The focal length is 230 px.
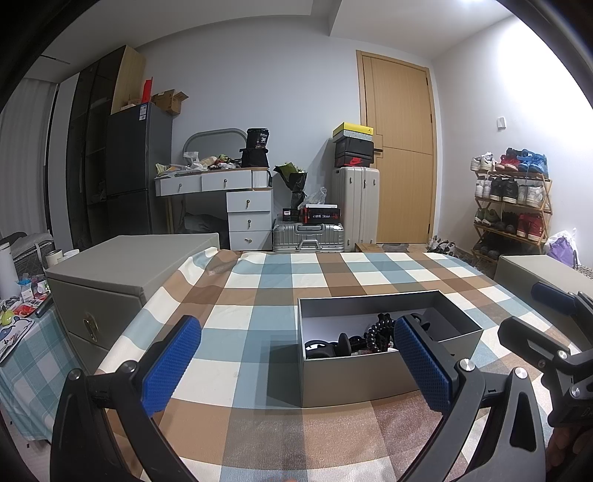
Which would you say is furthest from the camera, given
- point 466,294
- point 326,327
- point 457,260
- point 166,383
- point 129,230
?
point 129,230

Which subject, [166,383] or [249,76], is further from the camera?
[249,76]

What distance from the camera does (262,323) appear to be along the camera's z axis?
0.300 meters

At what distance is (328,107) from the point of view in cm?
184.0

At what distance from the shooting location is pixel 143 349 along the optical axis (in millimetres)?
221

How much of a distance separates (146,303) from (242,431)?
250mm

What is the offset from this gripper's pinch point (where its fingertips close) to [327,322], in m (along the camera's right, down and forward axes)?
(0.035, 0.044, 0.121)

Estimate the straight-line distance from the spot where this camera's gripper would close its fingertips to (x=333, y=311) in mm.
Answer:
128

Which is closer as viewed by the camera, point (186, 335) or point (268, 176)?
point (186, 335)

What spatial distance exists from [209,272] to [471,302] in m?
0.526

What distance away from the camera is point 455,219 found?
190.6 centimetres

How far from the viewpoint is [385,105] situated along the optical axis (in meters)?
1.850

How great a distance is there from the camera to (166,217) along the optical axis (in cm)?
179.5

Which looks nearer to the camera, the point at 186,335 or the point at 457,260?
the point at 186,335

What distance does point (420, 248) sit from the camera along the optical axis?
214.0cm

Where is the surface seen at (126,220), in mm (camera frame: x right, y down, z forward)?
(-1490, -287, 1581)

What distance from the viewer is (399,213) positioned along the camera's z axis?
2.202 meters

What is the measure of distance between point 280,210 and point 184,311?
182.1 cm

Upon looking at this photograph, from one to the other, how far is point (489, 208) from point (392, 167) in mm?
1073

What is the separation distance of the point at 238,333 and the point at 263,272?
8.19 inches

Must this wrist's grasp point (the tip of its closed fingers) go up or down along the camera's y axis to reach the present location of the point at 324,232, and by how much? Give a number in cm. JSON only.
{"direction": "up", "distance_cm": 17.4}

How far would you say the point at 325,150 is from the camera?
6.489ft

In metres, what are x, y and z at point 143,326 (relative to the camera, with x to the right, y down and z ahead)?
(-0.209, 0.099, 0.248)

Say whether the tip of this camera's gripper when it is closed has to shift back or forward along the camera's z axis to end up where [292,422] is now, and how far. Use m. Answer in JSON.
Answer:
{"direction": "forward", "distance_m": 0.024}

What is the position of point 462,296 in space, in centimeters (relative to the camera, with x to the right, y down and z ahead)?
(31.7, 8.1, 34.9)

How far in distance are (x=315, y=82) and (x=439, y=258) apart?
81.30 inches

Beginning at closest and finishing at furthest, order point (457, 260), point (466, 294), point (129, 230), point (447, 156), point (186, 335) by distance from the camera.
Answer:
point (186, 335), point (466, 294), point (457, 260), point (129, 230), point (447, 156)
